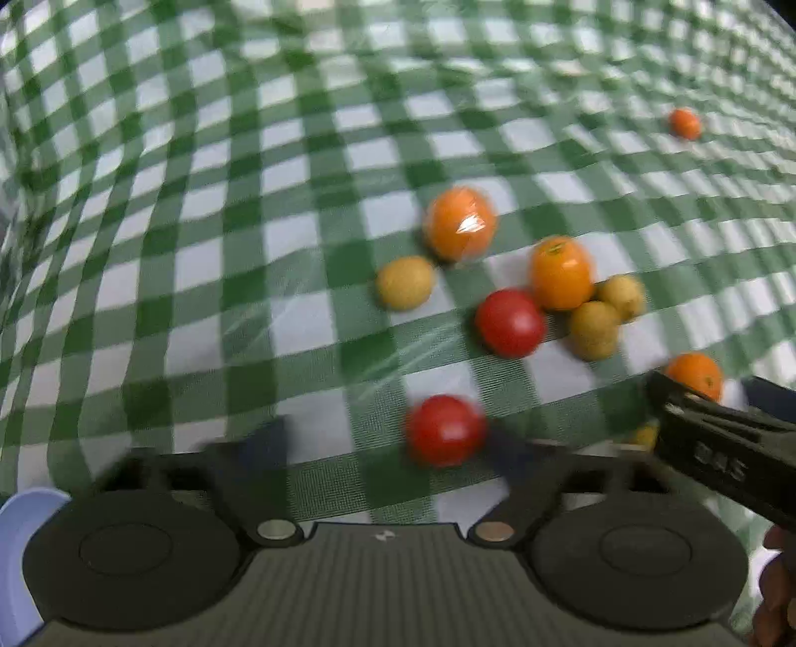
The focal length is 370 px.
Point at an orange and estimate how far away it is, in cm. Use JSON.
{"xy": [694, 374], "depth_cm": 13.7}
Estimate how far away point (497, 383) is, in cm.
16.8
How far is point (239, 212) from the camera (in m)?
0.220
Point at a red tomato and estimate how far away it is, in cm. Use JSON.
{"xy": [445, 430], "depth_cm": 14.1}
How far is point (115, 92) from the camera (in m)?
0.235
